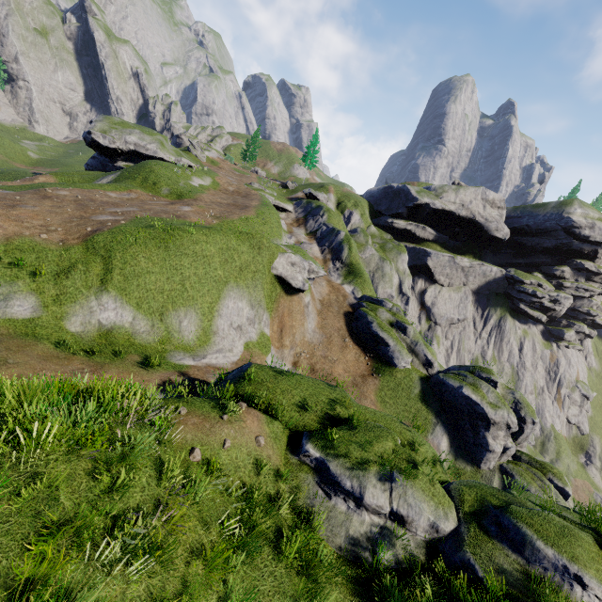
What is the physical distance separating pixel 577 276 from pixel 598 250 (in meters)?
5.25

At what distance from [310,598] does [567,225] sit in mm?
68318

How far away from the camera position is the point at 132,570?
4.74 meters

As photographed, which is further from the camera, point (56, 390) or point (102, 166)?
point (102, 166)

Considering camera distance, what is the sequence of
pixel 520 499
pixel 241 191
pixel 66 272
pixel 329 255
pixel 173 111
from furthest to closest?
pixel 173 111 → pixel 241 191 → pixel 329 255 → pixel 66 272 → pixel 520 499

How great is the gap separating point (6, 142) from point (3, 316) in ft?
237

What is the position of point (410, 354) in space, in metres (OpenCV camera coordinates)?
(9.20, 4.46, 25.27)

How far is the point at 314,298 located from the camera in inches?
1064

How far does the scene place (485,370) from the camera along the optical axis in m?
23.0

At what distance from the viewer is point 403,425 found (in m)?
12.4

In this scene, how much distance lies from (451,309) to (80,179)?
187 ft

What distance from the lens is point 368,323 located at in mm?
25984

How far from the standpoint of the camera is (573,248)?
53844 mm

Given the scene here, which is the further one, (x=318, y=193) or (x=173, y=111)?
(x=173, y=111)

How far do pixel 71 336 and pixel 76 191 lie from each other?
589 inches

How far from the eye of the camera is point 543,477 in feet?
66.0

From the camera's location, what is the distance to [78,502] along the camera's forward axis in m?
5.03

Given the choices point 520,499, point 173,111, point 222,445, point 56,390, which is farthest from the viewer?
point 173,111

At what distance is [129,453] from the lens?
6246 mm

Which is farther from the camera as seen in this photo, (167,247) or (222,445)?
(167,247)

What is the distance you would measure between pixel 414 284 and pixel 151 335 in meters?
48.7

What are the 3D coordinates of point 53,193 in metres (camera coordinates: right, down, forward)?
(-17.79, -7.73, 21.61)

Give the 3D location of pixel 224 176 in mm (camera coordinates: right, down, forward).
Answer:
(-11055, -17973, 43406)
